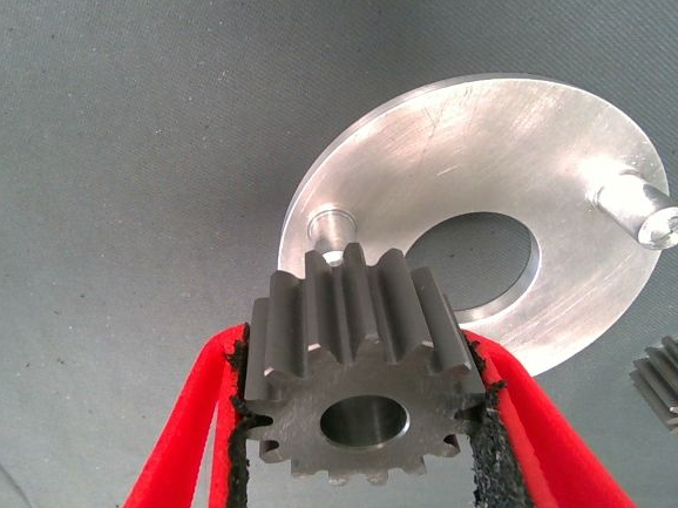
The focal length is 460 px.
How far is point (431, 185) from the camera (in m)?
0.146
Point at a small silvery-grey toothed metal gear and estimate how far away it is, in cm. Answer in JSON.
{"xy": [364, 377], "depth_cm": 7.2}
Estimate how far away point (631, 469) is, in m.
0.249
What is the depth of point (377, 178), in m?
0.144
